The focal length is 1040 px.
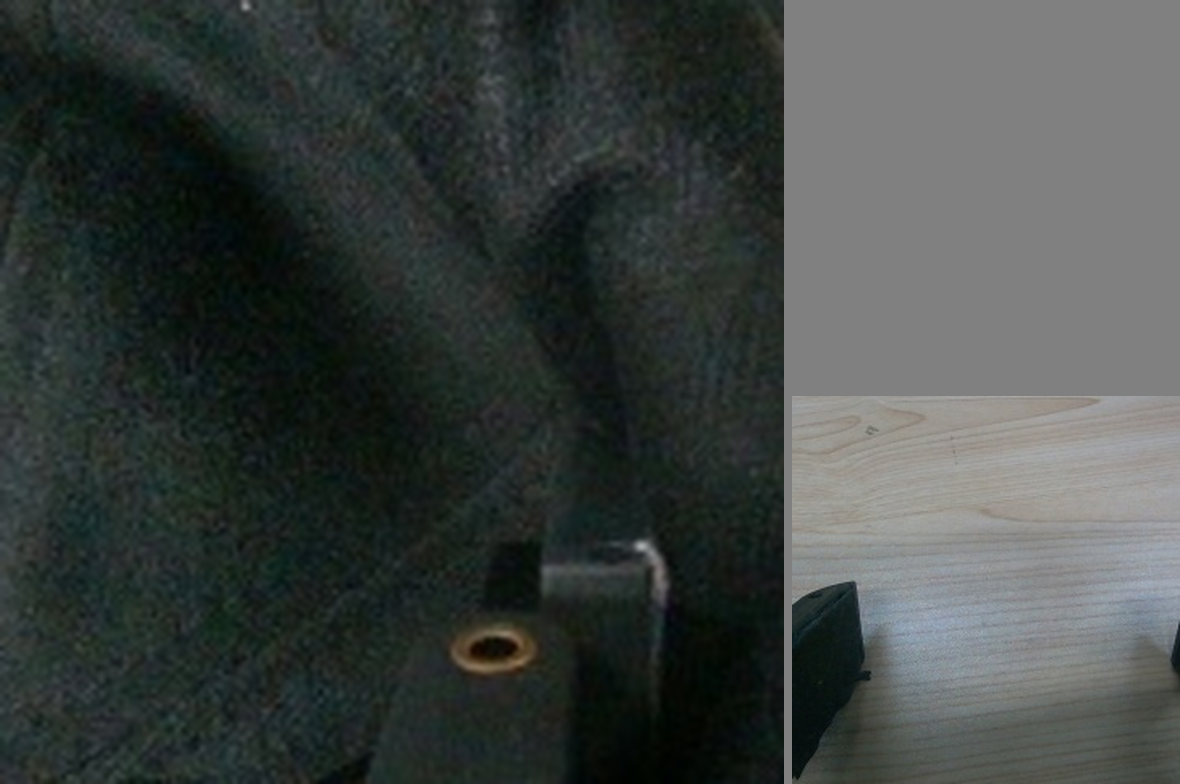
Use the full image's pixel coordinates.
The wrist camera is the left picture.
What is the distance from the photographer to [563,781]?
59 millimetres

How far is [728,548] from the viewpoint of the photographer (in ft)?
0.255

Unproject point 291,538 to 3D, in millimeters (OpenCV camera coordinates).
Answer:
(-15, 24, 175)

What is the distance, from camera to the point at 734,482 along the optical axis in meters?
0.078

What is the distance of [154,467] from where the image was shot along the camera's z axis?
0.586ft

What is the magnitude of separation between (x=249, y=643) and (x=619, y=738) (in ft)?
0.348

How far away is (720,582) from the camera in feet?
0.256

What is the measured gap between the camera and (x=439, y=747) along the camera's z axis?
0.211 feet

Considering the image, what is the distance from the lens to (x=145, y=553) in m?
0.179

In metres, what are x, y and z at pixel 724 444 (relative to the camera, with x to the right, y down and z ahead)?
(0.026, 0.004, 0.078)

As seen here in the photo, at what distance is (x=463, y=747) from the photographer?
0.064 m

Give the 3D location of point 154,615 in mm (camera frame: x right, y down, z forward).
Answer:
(-38, 37, 179)

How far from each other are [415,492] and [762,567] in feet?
0.318

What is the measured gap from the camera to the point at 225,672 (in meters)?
0.176
